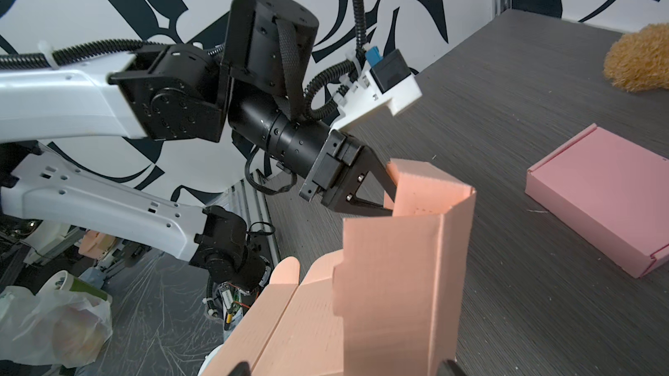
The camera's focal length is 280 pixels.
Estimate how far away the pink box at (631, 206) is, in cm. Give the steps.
Real span ~ 11.9 cm
Edges: (608, 256), (657, 154)
Apparent span = sqrt((657 - 608)**2 + (256 - 154)**2) = 113 px
Distance from the camera = focal length * real span / apparent span = 280 * 11.9 / 113 = 29.5 cm
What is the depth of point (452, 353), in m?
0.128
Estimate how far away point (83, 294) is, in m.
0.589
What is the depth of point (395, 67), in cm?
25.1
